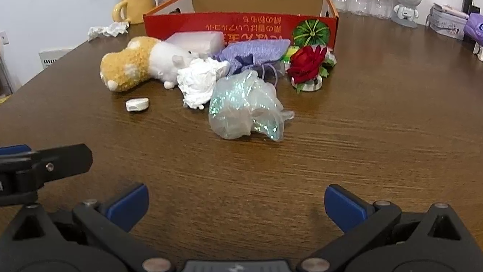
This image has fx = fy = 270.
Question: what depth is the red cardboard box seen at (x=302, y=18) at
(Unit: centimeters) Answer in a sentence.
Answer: The red cardboard box seen at (x=302, y=18) has a depth from the camera of 38.0cm.

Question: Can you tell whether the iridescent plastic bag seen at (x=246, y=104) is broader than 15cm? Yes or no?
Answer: no

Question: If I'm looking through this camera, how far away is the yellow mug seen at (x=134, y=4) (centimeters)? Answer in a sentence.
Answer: The yellow mug seen at (x=134, y=4) lies at roughly 63.2cm from the camera.

